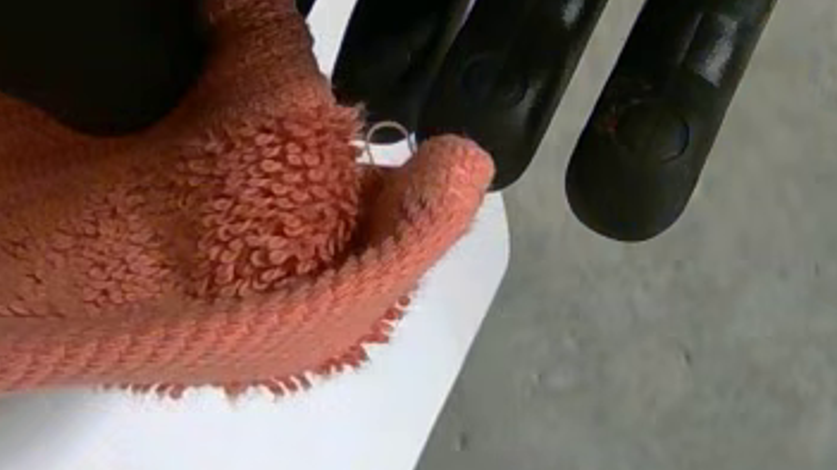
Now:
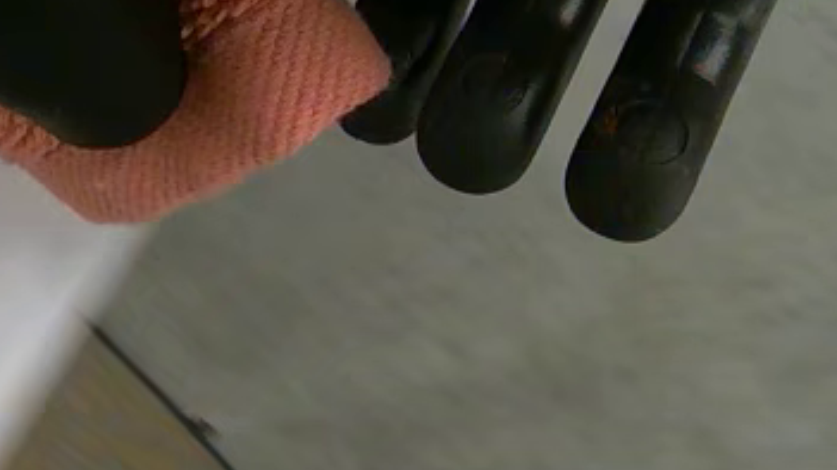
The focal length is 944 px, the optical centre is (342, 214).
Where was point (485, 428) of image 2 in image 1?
out of view
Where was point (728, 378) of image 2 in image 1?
out of view
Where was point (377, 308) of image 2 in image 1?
out of view
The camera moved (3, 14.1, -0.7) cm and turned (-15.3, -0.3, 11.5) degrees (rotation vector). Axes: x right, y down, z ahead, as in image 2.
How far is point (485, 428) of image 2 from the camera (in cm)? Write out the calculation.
Same point in image 1: out of view, so can't triangulate
Estimated depth ≈ 102.6 cm
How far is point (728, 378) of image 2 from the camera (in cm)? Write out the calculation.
Same point in image 1: out of view, so can't triangulate
Estimated depth ≈ 89.3 cm
